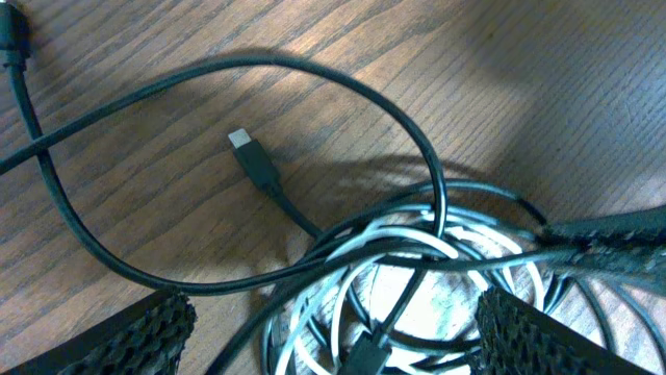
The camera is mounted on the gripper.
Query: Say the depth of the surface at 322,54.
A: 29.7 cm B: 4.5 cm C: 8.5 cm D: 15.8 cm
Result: D
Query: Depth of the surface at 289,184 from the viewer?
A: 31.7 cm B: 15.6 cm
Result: B
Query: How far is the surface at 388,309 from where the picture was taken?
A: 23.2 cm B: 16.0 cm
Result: B
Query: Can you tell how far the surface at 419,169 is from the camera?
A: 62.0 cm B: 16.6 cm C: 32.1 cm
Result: B
